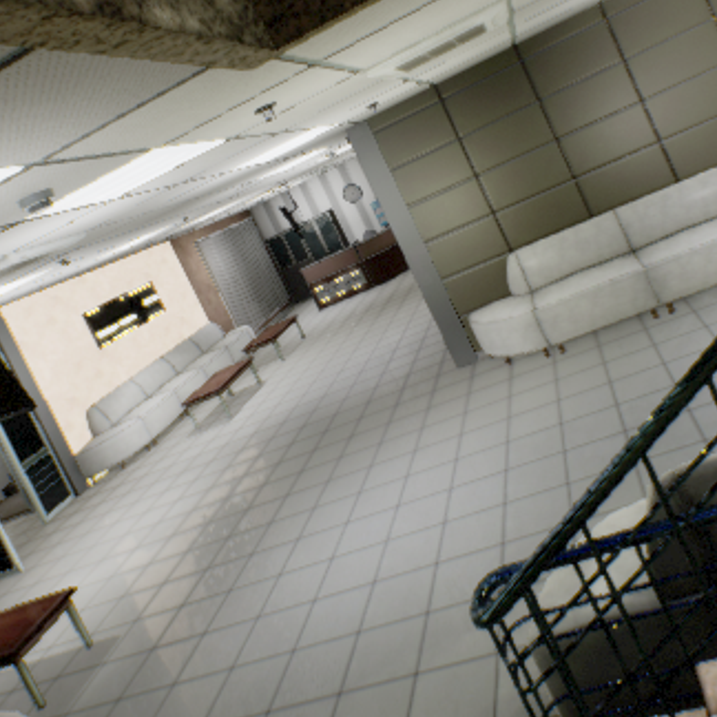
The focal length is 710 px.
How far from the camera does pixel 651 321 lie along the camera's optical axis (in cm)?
748

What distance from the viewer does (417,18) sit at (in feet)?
11.0

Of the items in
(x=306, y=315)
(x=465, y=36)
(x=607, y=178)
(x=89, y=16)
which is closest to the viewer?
(x=89, y=16)

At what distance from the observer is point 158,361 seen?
1478cm

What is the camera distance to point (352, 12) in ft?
7.39

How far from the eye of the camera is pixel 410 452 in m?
7.35

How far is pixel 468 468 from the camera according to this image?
254 inches

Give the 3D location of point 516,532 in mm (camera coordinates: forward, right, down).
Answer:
(5222, 1102, 1146)

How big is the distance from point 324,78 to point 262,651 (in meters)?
3.93

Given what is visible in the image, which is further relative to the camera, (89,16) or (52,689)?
(52,689)

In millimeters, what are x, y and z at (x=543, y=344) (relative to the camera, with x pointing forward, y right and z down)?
(7835, 2027, -210)

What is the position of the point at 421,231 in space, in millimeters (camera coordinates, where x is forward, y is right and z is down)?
(8548, 781, -1598)

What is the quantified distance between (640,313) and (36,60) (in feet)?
24.1

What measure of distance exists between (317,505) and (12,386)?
10.1 ft

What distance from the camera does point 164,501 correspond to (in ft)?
31.8

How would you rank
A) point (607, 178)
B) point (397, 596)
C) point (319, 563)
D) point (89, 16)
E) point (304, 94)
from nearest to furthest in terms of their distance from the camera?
1. point (89, 16)
2. point (304, 94)
3. point (397, 596)
4. point (319, 563)
5. point (607, 178)

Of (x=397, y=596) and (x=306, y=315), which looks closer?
(x=397, y=596)

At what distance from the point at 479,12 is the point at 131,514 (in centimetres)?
800

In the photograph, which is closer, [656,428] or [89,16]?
[89,16]

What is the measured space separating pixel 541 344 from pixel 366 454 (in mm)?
2239

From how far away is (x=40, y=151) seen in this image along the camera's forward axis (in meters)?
2.61

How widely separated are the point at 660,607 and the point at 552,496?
7.83 feet

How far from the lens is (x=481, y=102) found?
309 inches
